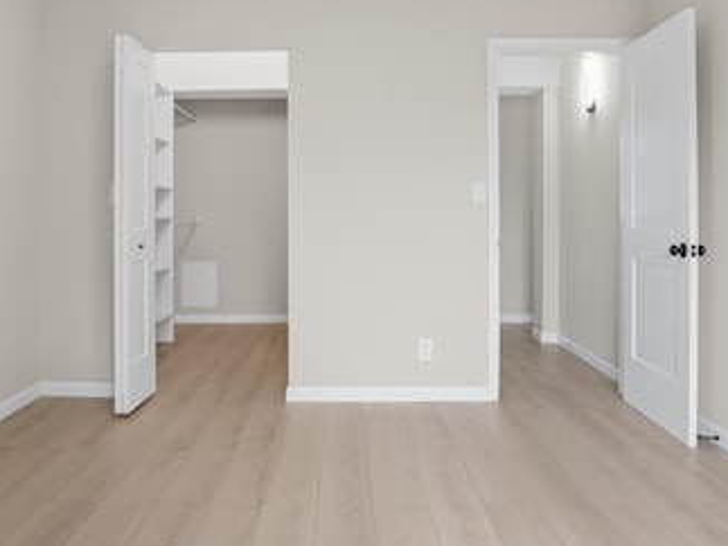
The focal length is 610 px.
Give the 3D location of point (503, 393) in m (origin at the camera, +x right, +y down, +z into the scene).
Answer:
(0.82, 0.71, 3.78)

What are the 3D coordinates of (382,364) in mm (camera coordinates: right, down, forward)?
(88, 520, 3597)

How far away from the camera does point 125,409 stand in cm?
317

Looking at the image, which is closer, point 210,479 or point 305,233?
point 210,479

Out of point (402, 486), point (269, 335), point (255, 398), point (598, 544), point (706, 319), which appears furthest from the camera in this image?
point (269, 335)

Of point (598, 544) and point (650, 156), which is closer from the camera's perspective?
point (598, 544)

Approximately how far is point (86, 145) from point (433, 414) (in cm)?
250

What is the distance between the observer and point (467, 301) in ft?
11.8

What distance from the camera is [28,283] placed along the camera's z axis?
3376mm

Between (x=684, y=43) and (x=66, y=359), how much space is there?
11.9ft

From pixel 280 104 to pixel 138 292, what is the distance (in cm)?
343

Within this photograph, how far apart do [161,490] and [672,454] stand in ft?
7.18

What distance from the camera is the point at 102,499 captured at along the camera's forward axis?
2247mm

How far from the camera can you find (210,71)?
5174 millimetres

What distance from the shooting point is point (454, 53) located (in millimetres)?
3489

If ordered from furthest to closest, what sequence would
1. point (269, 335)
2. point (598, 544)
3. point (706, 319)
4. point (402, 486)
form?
point (269, 335) > point (706, 319) > point (402, 486) > point (598, 544)

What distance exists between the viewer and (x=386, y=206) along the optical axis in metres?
3.54

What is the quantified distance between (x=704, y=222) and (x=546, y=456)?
4.45 ft

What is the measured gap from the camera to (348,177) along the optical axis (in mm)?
3511

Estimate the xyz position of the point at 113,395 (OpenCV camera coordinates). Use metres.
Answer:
(-1.47, 0.71, 3.52)

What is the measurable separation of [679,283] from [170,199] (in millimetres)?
3997

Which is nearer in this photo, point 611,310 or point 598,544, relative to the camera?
point 598,544

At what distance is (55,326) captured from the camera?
3.52 metres
